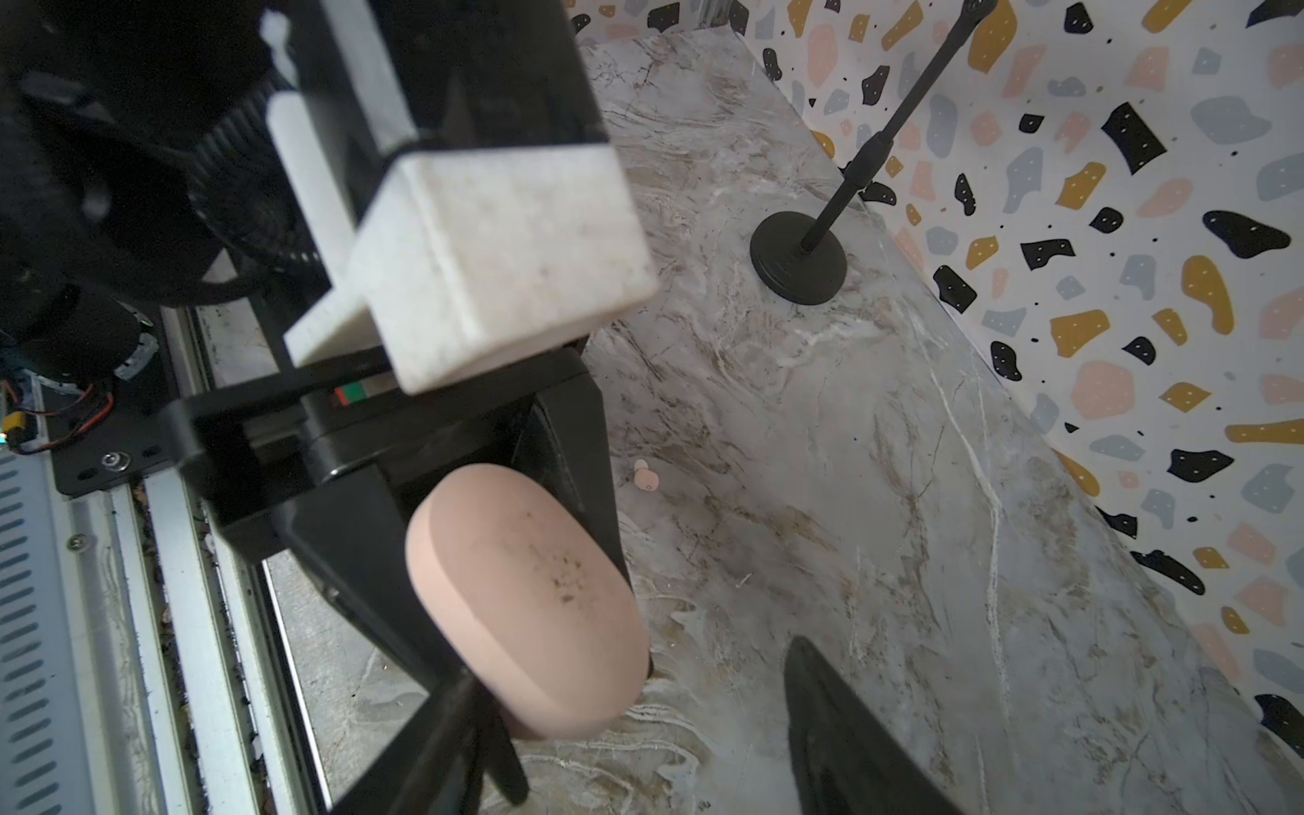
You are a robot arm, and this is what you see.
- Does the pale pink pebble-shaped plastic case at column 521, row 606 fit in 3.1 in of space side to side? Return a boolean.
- true
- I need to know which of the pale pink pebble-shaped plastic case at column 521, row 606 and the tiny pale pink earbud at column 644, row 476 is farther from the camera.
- the tiny pale pink earbud
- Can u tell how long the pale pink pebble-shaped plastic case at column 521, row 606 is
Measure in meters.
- approx. 0.058 m
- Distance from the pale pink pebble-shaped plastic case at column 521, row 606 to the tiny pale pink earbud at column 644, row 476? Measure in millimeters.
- approx. 301 mm
